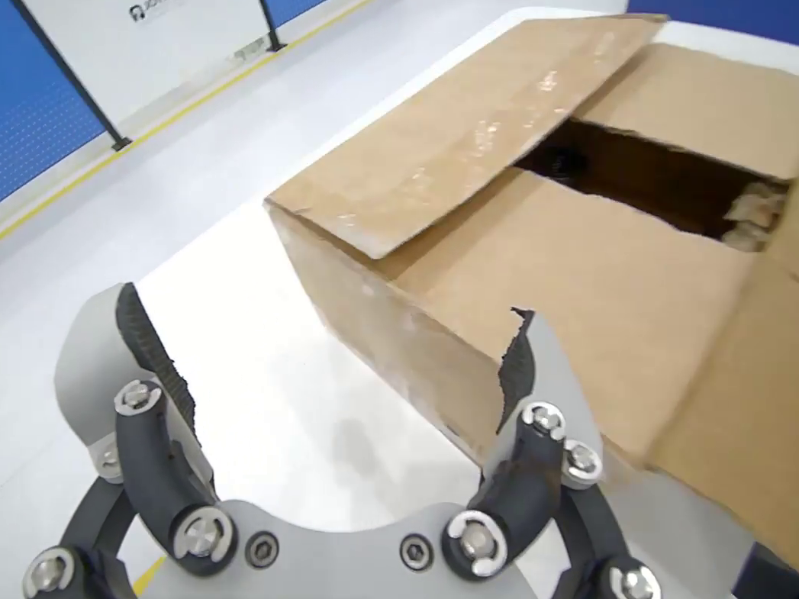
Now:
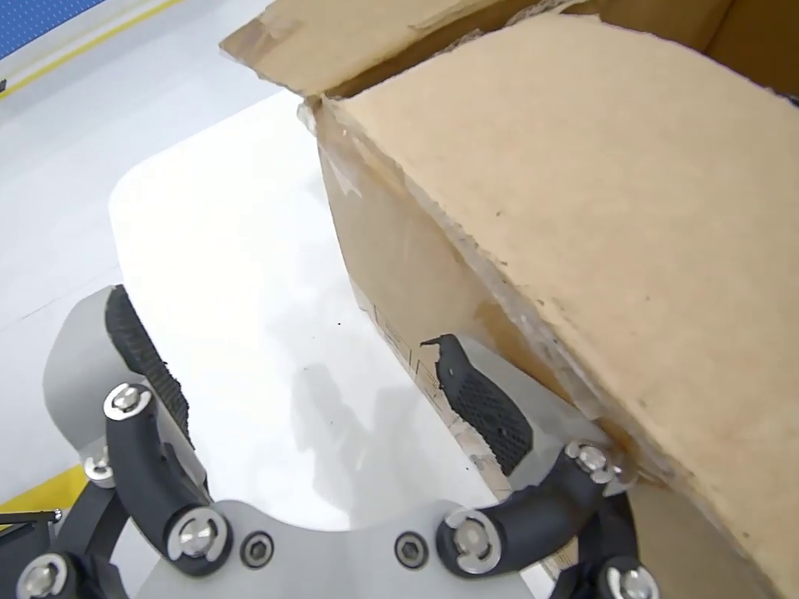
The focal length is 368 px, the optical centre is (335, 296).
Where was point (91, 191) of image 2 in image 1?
[48, 348]
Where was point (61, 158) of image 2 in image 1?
[12, 323]
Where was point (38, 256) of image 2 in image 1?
[1, 424]
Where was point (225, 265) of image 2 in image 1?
[206, 352]
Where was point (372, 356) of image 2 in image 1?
[330, 381]
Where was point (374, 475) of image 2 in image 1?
[353, 460]
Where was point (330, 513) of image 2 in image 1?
[328, 499]
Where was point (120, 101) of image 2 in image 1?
[65, 260]
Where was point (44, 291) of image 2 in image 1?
[13, 458]
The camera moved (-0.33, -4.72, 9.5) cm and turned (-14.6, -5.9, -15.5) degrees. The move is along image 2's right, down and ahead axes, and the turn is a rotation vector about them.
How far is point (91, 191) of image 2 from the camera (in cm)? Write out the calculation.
Same point in image 1: (48, 348)
Lens distortion: too large to triangulate
Estimated depth ~ 141.5 cm
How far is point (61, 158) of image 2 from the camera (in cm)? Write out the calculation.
Same point in image 1: (12, 323)
Lens distortion: too large to triangulate
Estimated depth ~ 155.0 cm
